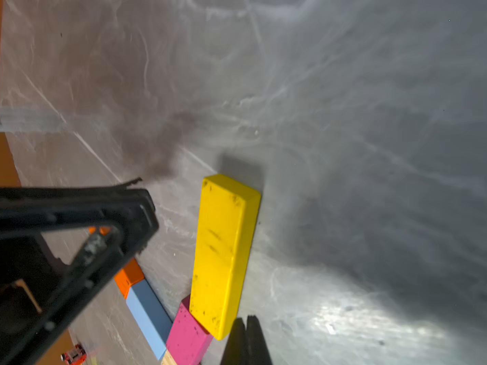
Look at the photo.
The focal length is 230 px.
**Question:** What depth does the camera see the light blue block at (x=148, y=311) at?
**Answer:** 20.1 centimetres, roughly.

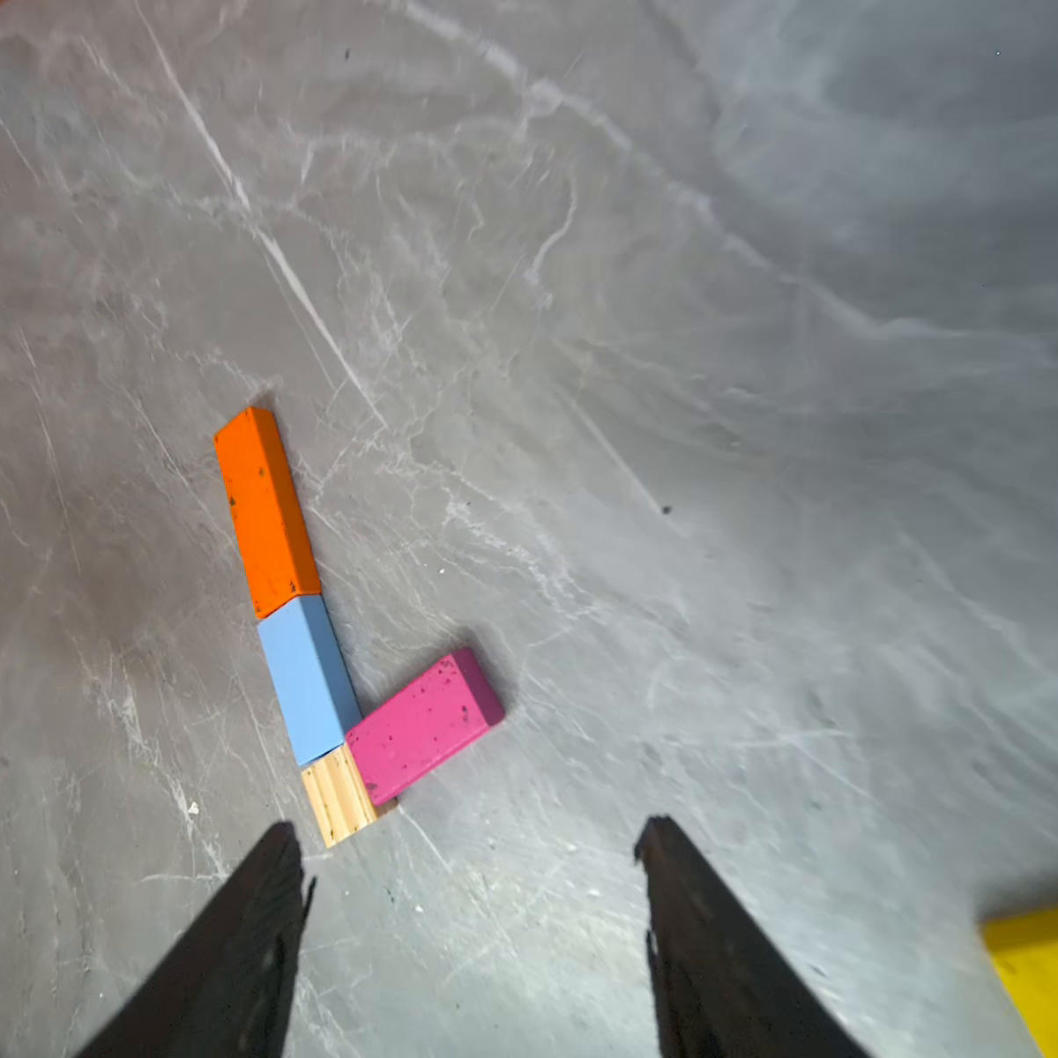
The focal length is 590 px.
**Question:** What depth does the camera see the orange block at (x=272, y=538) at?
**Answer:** 26.2 centimetres, roughly.

